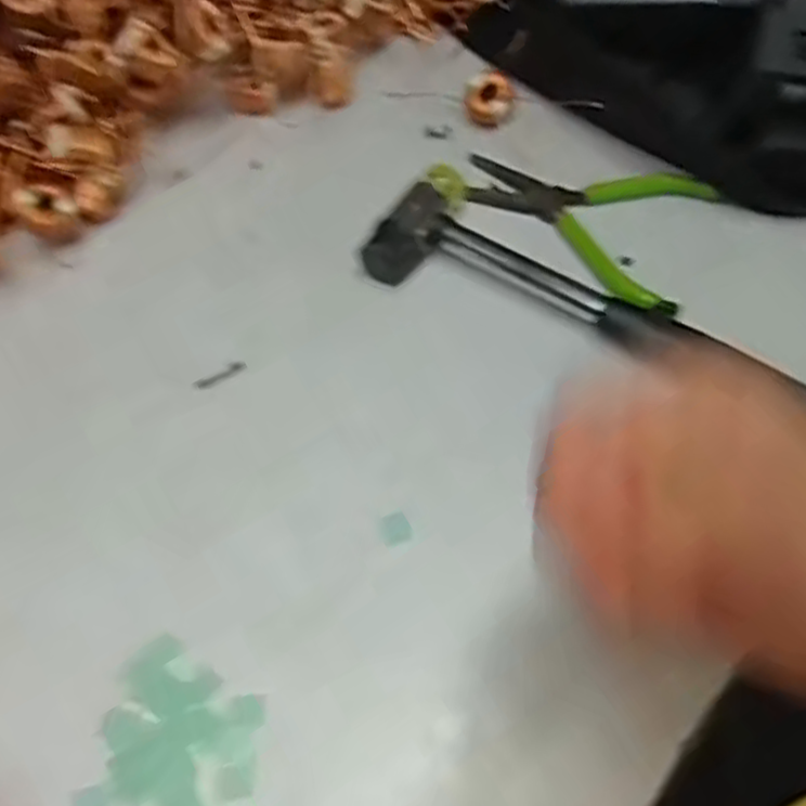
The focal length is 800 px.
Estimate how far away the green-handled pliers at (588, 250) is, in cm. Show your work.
Edge pixels: (471, 155), (676, 312)
True span across the line of sight ≈ 11.8 cm
Span in the image = √((676 − 471)² + (312 − 155)²) = 258 px
Depth = focal length × true span ÷ span in the image = 800 × 11.8 ÷ 258 = 36.6 cm
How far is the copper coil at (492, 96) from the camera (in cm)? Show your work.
Edge pixels: (489, 71), (489, 128)
True span across the line of sight ≈ 2.8 cm
Span in the image = 128 − 71 = 57 px
Depth = focal length × true span ÷ span in the image = 800 × 2.8 ÷ 57 = 39.3 cm
